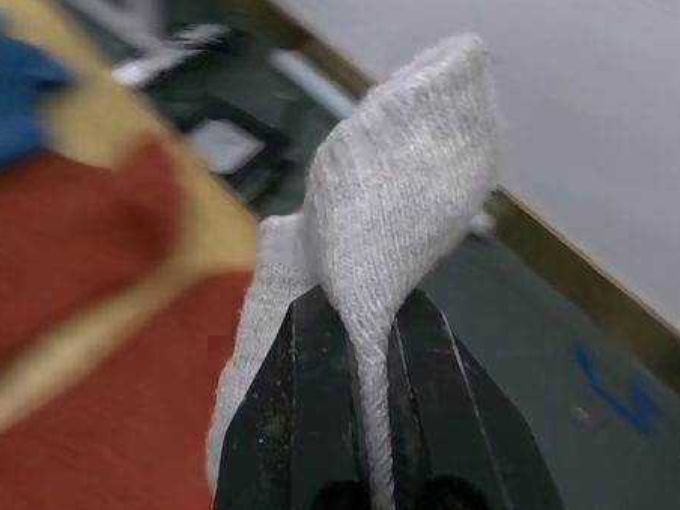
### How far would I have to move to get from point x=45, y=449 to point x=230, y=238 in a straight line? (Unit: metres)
Around 0.106 metres, point to point.

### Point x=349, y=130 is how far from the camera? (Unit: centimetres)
Estimated at 8.3 centimetres.

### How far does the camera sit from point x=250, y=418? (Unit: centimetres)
Estimated at 6.6 centimetres.

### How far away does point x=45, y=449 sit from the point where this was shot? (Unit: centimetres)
Around 18.4 centimetres.

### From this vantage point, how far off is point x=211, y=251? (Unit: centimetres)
Its depth is about 24.5 centimetres.

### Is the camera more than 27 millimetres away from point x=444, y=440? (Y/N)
Y

